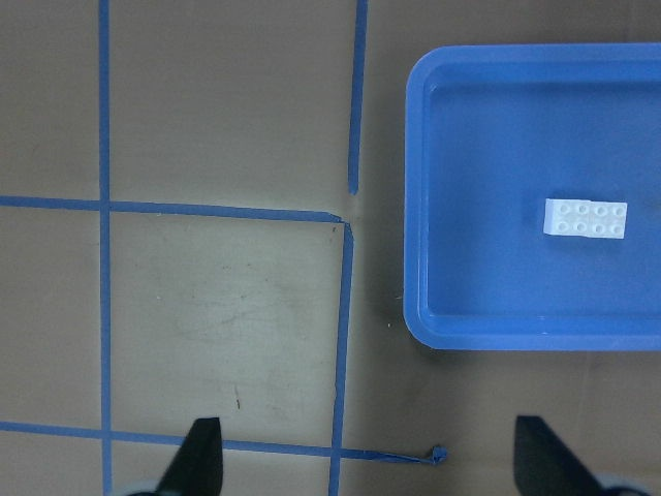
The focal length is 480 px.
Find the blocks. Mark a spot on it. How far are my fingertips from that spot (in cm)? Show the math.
Where the fingertips would meet: pixel (370, 421), depth ≈ 16.0 cm
Blocks: pixel (587, 218), depth ≈ 42.7 cm
Forward = object depth - fingertip depth = 42.7 - 16.0 = 26.7 cm
Right of the fingertips ≈ 21.4 cm
Down from the fingertips ≈ -8.4 cm
Distance = sqrt(forward^2 + right^2 + down^2) = sqrt(26.7^2 + 21.4^2 + (-8.4)^2) = 35.2 cm
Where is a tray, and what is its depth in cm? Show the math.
Position in the image: (515, 335)
Opposite edges: (531, 44), (531, 349)
Span in pixels = 349 - 44 = 305 px
Real span ≈ 26.7 cm
Distance from the camera = focal length * real span / span in pixels = 480 * 26.7 / 305 = 42.0 cm
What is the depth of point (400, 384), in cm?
47.8
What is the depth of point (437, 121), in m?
0.443
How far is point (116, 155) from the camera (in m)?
0.464
